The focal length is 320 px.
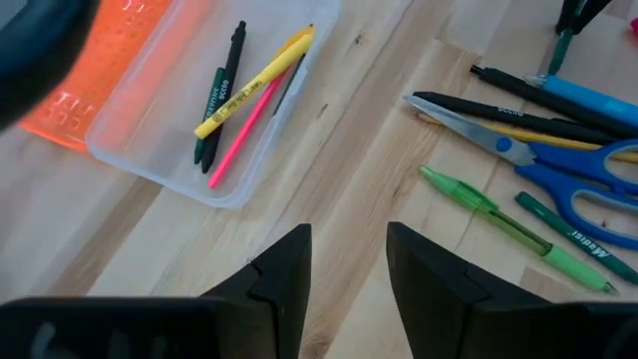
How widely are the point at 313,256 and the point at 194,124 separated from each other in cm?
15.2

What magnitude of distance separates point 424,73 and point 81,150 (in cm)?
30.1

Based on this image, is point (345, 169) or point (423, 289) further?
point (345, 169)

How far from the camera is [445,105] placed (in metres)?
0.251

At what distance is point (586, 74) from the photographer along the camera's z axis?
25.1cm

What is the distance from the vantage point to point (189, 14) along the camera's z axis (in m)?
0.292

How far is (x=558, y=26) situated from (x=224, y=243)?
32.2cm

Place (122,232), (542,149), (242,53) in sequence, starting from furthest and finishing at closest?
(242,53) > (122,232) > (542,149)

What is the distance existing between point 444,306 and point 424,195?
17.6 centimetres

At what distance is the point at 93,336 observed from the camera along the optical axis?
35mm

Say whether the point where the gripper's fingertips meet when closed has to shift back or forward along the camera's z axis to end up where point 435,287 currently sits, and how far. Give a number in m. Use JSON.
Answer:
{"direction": "back", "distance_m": 0.040}

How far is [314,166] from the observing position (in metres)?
0.252

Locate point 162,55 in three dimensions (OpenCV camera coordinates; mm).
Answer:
(-138, -111, 279)

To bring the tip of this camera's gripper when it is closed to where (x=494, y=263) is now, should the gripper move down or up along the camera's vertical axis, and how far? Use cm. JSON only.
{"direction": "down", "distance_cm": 3.5}

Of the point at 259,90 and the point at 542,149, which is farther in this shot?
the point at 259,90

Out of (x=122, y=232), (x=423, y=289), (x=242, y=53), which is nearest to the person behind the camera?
(x=423, y=289)

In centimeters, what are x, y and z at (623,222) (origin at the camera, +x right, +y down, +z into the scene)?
(20.1, 2.6, 21.3)

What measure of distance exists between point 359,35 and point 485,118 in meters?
0.131

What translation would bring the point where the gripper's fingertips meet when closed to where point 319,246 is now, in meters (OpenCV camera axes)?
(-0.011, 0.027, 0.122)

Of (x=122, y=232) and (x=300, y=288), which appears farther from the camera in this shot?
(x=122, y=232)

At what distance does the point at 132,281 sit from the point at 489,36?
13.73 inches

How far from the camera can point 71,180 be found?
274mm

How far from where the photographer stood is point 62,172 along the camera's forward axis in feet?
0.912

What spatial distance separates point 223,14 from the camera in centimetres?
30.9

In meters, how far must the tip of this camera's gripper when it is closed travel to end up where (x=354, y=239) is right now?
0.123

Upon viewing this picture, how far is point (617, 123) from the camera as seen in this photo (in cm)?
22.8

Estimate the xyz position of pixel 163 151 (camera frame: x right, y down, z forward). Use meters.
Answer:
(-0.132, -0.027, 0.269)
